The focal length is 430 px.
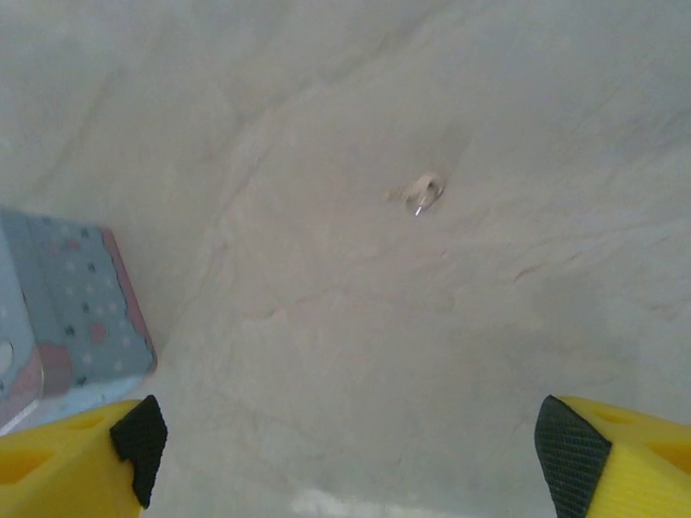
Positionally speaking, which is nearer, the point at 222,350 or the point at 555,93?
the point at 555,93

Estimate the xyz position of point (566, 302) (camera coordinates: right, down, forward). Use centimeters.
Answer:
(9.6, 1.8, 17.9)

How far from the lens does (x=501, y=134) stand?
19.6 centimetres

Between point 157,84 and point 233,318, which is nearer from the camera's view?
point 233,318

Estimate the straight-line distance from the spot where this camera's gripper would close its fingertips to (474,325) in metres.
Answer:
0.119

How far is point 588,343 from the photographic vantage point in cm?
17.4

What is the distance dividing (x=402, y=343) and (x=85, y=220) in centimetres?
27.5

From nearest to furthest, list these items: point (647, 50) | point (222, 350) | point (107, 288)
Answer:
point (647, 50), point (222, 350), point (107, 288)

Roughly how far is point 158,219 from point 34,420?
0.460 feet

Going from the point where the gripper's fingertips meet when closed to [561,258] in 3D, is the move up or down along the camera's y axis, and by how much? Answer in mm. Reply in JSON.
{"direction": "up", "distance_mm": 36}

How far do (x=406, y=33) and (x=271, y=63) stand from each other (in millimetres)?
87

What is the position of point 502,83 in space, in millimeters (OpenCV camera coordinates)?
(76, -83, 198)

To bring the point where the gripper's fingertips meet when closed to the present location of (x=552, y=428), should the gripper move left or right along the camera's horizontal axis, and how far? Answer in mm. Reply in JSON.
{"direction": "right", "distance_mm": 42}

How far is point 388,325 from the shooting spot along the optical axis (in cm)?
21.4

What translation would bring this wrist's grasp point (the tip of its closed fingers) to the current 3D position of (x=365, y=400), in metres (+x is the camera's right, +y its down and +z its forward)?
(0.011, 0.037, 0.124)

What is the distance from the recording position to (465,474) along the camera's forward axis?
19.2cm

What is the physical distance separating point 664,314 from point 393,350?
0.113 m

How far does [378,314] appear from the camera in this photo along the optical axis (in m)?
0.217

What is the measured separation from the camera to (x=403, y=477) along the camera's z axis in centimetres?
20.4

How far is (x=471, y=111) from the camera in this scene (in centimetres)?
20.3

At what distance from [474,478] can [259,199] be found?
0.187 metres

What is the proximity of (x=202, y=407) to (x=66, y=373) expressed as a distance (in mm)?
79

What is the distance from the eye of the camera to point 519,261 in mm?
188

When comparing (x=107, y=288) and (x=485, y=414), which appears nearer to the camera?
(x=485, y=414)

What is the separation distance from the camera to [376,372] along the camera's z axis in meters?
0.215

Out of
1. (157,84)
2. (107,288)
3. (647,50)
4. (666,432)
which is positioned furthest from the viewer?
(157,84)

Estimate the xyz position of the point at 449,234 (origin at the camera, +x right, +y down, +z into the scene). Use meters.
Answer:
(0.052, -0.012, 0.204)
